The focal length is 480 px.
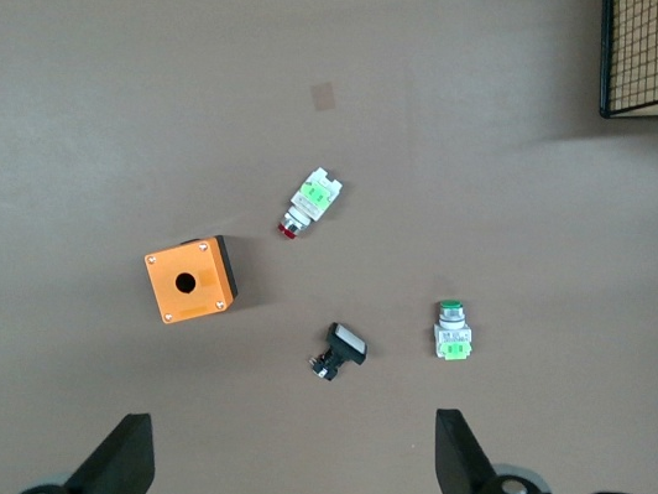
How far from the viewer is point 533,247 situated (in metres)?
0.555

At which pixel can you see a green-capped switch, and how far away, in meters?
[452,329], 0.542 meters

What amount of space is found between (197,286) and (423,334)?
0.268 m

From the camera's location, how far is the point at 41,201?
55.7 centimetres

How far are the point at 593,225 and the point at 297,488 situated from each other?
18.84 inches

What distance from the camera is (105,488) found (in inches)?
4.65

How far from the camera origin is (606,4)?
51.5cm

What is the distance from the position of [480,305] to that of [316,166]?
0.252 m

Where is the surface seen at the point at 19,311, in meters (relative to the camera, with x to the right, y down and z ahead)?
(-0.375, 0.078, 0.576)

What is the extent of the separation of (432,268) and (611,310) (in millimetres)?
219

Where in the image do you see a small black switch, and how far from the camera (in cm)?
(340,351), 54.5 cm

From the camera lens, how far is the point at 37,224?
560 mm

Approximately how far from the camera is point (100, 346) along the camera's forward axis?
0.581 metres

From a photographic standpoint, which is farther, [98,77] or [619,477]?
[619,477]

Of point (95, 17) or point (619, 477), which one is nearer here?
point (95, 17)

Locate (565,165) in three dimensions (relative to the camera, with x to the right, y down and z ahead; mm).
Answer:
(269, -93, 541)

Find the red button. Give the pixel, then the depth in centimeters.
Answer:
[308,202], 52.6 centimeters

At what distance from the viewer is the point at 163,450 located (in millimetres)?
599

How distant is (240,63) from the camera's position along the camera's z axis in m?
0.531

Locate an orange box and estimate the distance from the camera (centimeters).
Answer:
(189,280), 51.4 centimeters

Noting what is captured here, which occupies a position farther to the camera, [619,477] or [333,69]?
[619,477]
